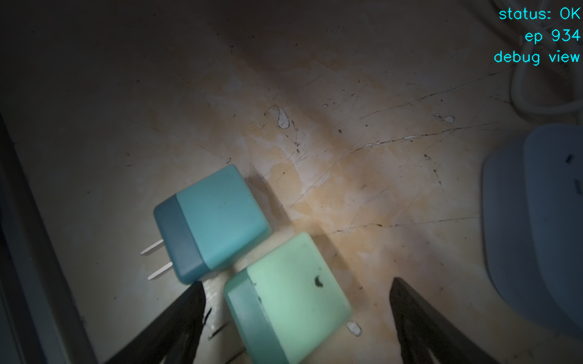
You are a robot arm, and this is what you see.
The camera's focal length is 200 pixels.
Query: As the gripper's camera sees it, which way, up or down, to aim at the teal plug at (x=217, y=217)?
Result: up
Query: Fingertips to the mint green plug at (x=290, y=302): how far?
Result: 0.009 meters
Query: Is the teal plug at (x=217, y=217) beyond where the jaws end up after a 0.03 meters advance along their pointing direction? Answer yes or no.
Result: no
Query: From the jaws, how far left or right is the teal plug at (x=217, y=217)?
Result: left 0.037 meters
